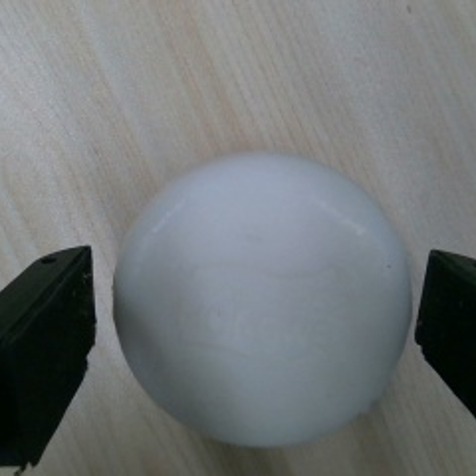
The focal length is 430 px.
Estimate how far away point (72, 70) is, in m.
0.12
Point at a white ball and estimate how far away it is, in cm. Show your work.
Position in the image: (262, 280)
Endpoints: (116, 299), (409, 299)
Apparent span = 409 - 116 = 293 px
True span ≈ 6.2 cm
Distance from the camera = focal length * true span / apparent span = 430 * 6.2 / 293 = 9.1 cm
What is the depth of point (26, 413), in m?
0.07
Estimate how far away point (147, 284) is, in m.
0.09
